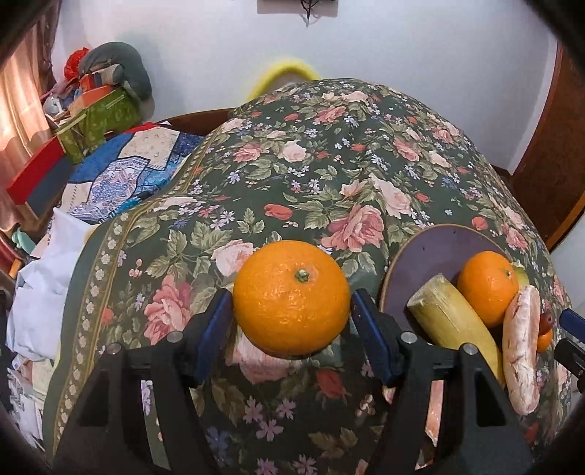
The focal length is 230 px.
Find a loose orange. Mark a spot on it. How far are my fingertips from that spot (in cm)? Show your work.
Where the fingertips would meet: pixel (293, 294), depth ≈ 13.1 cm
Loose orange: pixel (293, 303), depth ≈ 10.0 cm
Forward = object depth - fingertip depth = 10.0 - 13.1 = -3.1 cm
Right of the fingertips ≈ 0.0 cm
Down from the fingertips ≈ -0.3 cm
Straight-line distance = sqrt(forward^2 + right^2 + down^2) = sqrt((-3.1)^2 + 0.0^2 + (-0.3)^2) = 3.1 cm
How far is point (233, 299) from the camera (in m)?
0.112
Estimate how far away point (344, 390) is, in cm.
10.9
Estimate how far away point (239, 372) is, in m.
0.107
